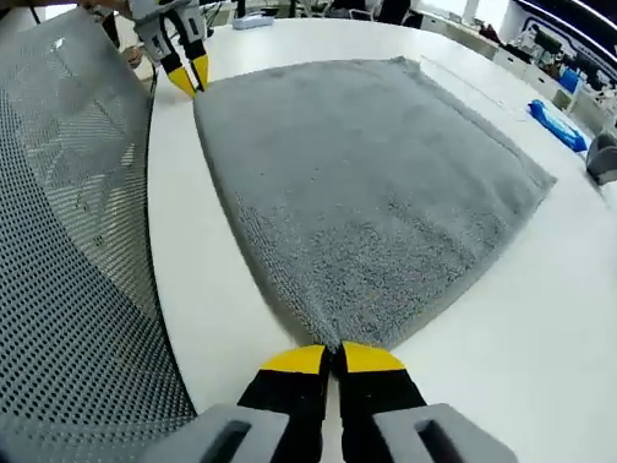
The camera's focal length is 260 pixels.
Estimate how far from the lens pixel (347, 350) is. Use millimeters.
99 millimeters or so.

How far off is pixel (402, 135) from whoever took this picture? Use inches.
Looks like 9.0 inches.

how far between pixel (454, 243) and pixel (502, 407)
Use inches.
Best guess: 4.6 inches.

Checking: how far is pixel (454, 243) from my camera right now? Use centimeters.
15.7 centimeters, roughly.

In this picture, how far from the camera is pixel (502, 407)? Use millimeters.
It's about 93 millimeters away.

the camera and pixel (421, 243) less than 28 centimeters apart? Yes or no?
yes

